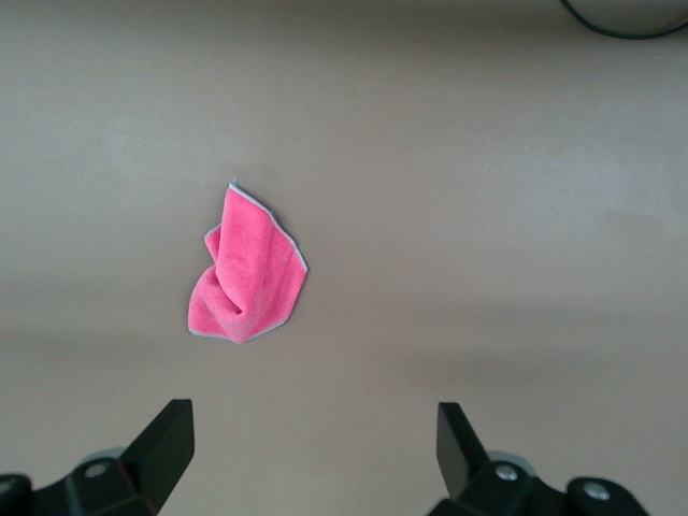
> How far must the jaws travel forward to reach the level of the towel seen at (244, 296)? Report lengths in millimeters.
357 mm
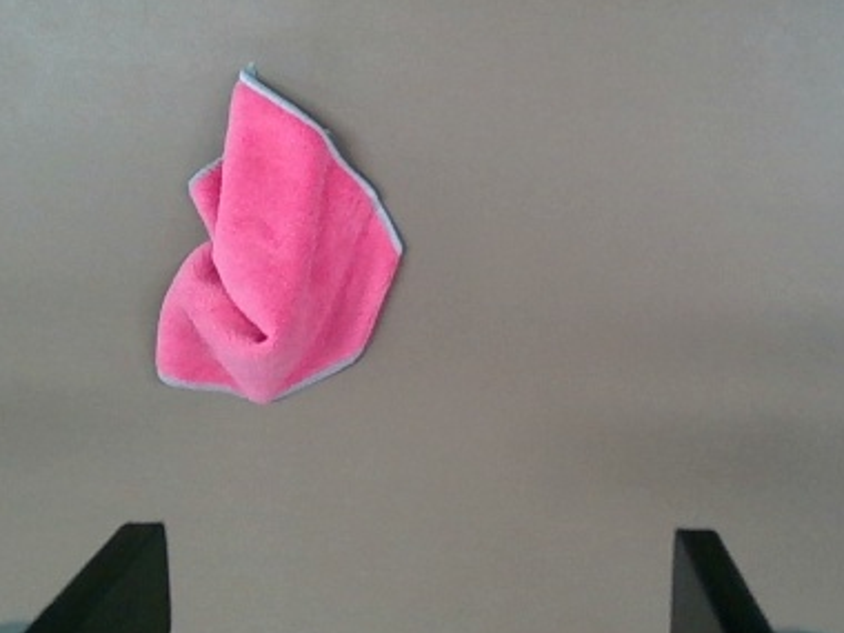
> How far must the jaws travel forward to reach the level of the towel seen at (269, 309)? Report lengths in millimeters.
356 mm
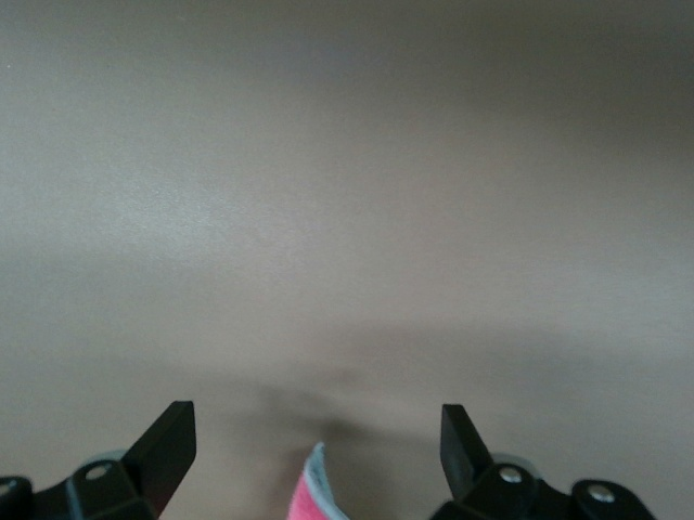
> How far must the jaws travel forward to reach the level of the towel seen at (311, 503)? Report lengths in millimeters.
19 mm
